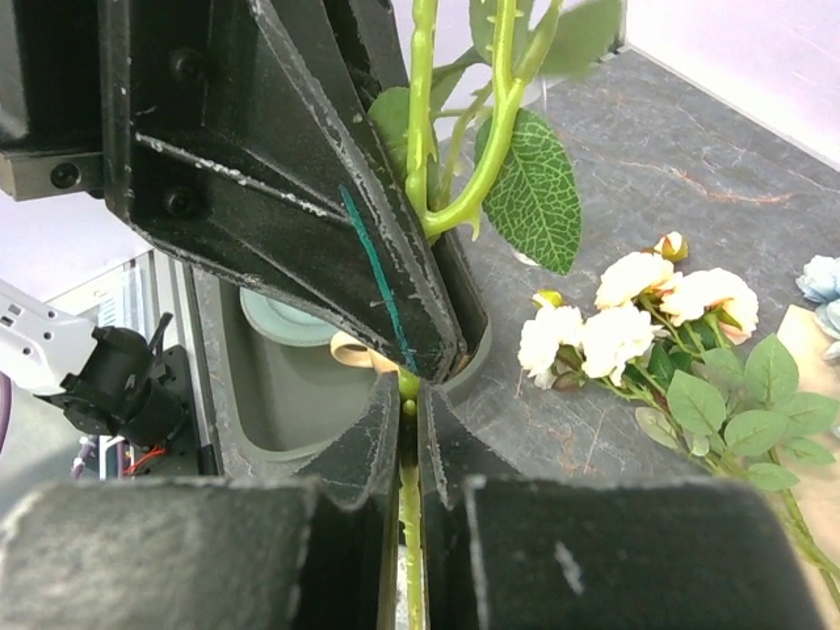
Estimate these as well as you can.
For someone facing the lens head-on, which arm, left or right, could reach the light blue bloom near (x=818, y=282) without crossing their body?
Left

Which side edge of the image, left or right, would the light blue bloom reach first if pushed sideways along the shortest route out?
Right

